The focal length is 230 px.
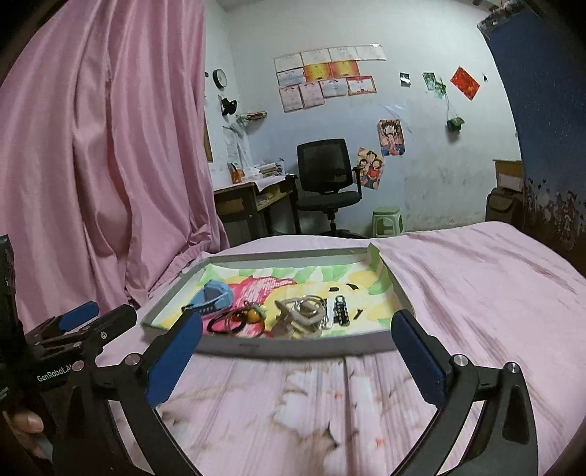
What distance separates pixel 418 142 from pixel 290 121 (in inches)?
49.33

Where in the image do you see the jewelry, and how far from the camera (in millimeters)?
[300, 311], 263 millimeters

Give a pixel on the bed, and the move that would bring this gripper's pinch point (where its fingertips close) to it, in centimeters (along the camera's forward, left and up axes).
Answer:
[476, 293], offset (12.1, -27.1, -3.3)

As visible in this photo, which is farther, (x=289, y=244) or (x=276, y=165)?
(x=276, y=165)

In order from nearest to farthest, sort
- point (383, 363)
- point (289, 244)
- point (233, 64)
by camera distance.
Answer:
point (383, 363) → point (289, 244) → point (233, 64)

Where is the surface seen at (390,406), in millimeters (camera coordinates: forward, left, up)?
(143, -82, -135)

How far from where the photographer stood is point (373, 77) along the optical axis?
5.308 feet

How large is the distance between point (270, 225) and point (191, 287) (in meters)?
1.888

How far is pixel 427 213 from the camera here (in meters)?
1.972

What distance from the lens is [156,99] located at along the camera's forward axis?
69.2 centimetres

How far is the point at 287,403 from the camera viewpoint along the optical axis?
0.550ft

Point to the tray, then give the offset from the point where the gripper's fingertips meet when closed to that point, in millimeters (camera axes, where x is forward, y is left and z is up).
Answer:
(293, 346), offset (83, 2, -64)

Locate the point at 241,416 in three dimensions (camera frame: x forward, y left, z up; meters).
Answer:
(0.150, 0.045, -0.146)

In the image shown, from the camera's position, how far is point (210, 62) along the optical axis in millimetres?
1329

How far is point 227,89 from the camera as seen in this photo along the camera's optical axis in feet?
5.308

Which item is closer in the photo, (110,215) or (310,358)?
(310,358)

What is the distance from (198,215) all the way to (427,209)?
2038 mm

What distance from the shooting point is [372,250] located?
39.9 cm

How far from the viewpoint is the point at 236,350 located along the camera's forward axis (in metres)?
0.223

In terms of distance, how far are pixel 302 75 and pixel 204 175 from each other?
159.9 cm
